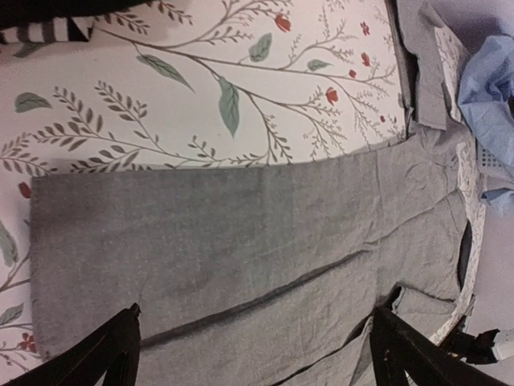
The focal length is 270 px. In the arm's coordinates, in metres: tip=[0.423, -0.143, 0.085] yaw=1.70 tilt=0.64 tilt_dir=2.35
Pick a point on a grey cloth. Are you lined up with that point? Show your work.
Grey cloth: pixel (241, 265)
Where the gripper would land if lowered straight down: (187, 262)
Error right in the image ~ 0.038 m
Error up in the image ~ -0.008 m
Image right, in the arm's axes = (cos(yaw), sin(yaw)) = (cos(1.70), sin(1.70)) = (-0.129, 0.992)
Image up, in the arm's axes = (-sin(yaw), cos(yaw)) = (-0.992, -0.129)
Move = error right * image right + error up * image up = 0.038 * (-0.129, 0.992) + (-0.008) * (-0.992, -0.129) = (0.003, 0.039) m
Goal = tip + move = (0.423, -0.143) + (0.003, 0.039) = (0.426, -0.104) m
Length of the move = sqrt(0.003**2 + 0.039**2) = 0.039 m
Lined up (within 0.02 m)? 0.039 >= 0.02, so no
